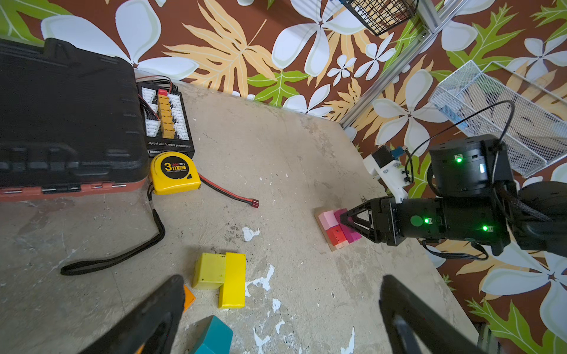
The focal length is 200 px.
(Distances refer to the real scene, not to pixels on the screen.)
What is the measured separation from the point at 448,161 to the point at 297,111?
51.2 cm

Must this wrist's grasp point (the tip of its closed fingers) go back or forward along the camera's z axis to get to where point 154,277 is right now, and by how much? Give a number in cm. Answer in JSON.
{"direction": "forward", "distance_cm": 12.4}

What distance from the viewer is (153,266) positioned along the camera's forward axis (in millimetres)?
222

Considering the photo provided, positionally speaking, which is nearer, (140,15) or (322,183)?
(140,15)

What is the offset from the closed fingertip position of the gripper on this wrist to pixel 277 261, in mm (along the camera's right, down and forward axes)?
(-7, 75, 215)

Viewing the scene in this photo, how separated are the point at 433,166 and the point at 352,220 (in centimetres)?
16.7

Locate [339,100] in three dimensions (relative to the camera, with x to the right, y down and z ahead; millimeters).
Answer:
(215, -261, 748)

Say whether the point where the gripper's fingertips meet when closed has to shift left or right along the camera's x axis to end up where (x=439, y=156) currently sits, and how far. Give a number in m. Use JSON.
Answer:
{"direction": "right", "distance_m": 0.201}

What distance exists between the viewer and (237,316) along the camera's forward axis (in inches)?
9.46

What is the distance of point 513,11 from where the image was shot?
501 mm

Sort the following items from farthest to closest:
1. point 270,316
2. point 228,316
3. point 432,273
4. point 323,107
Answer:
1. point 323,107
2. point 432,273
3. point 270,316
4. point 228,316

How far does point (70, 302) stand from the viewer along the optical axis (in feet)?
0.58

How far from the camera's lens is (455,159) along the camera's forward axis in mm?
242

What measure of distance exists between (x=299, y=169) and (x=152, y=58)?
37.2cm

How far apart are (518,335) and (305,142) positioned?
0.71 meters

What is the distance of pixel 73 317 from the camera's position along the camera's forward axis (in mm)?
172

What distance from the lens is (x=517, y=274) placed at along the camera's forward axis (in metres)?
0.50

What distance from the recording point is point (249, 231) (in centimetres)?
31.2

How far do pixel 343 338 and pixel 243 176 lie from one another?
0.29 m

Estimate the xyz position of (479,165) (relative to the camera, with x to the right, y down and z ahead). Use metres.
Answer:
(0.232, -0.011, 0.234)

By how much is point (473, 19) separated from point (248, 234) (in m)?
0.81

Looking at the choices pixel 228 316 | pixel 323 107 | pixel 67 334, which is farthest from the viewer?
pixel 323 107

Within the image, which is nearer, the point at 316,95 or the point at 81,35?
the point at 81,35

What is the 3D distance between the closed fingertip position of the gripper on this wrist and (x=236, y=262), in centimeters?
18.4

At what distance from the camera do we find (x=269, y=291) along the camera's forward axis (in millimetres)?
277

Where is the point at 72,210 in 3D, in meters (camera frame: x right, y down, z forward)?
(-0.223, 0.036, 0.211)

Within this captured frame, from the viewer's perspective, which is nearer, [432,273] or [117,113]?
[117,113]
